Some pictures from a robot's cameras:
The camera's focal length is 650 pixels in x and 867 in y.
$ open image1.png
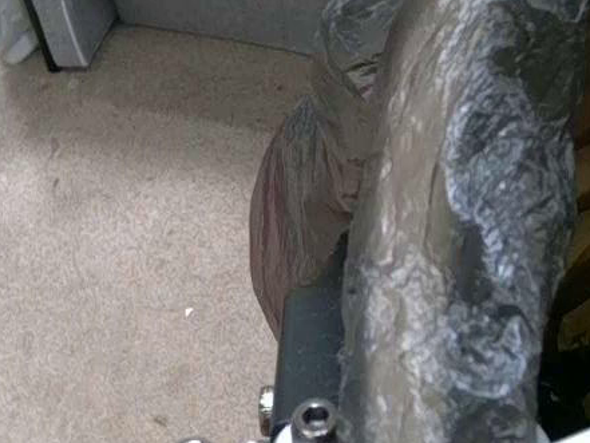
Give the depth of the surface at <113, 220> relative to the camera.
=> 74.9 cm
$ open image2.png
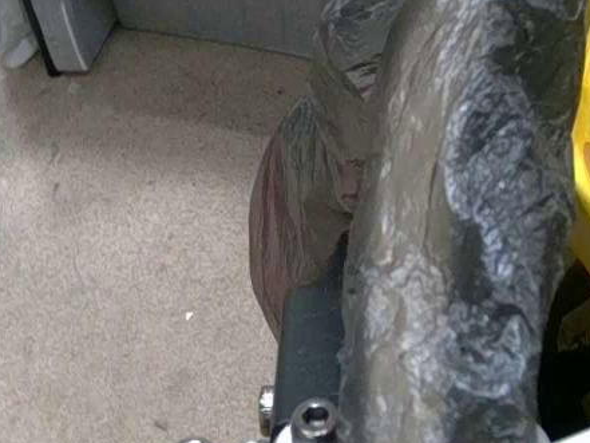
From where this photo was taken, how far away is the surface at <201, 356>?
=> 64.5 cm
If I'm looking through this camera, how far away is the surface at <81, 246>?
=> 73.7 cm
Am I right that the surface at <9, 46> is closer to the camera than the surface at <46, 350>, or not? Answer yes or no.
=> no
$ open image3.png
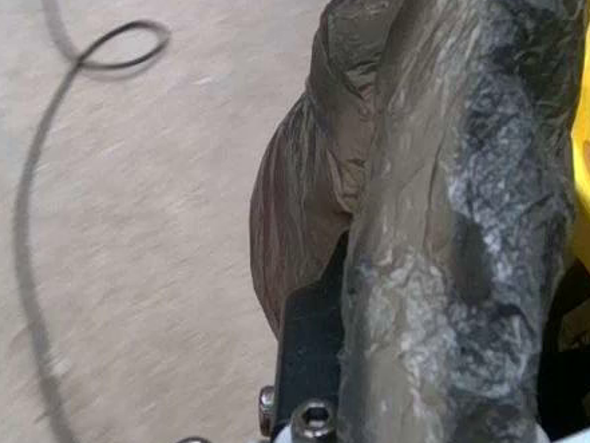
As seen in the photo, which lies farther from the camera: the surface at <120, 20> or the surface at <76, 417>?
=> the surface at <120, 20>
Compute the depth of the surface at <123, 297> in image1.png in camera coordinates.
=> 68.8 cm
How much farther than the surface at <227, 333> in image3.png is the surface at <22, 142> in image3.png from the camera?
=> 19.4 cm
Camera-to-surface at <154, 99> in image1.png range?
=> 86.0 cm
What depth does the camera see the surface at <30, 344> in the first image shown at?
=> 66.5 cm
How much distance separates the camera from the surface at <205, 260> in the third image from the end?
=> 70.7 cm
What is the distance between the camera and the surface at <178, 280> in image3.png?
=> 69.8 cm
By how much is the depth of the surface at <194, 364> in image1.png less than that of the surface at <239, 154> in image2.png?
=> 15.7 cm
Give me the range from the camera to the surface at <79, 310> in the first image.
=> 68.4 cm
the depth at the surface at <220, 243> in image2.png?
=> 72.3 cm
